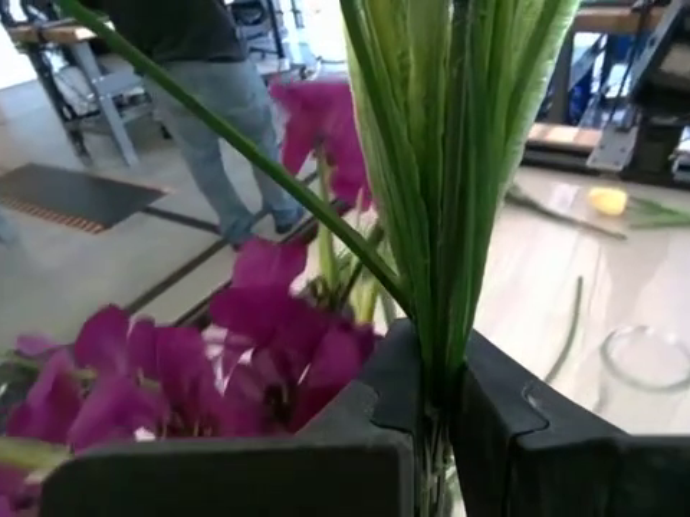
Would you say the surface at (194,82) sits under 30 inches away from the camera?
Nope.
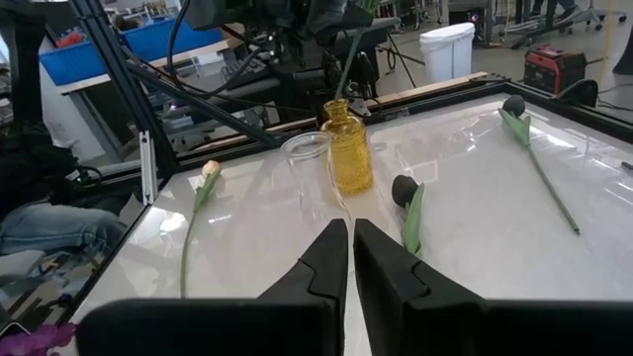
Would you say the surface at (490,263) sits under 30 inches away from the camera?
Yep.
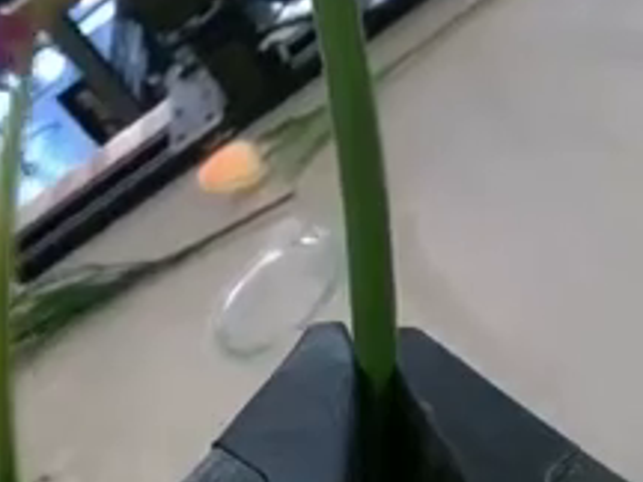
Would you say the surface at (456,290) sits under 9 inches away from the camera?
Nope.
